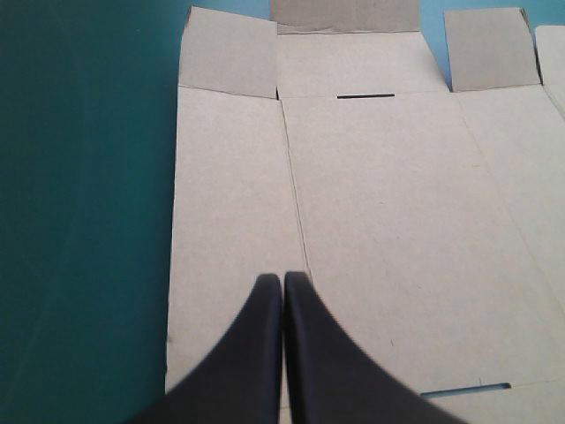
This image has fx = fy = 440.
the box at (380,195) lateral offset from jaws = 82 mm right
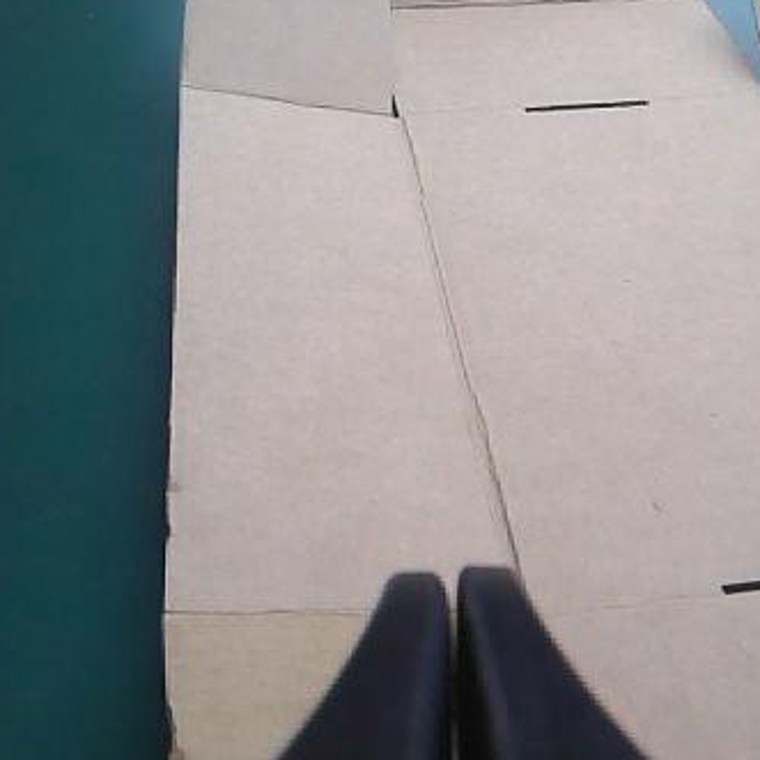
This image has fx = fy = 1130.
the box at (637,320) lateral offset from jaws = 68 mm right
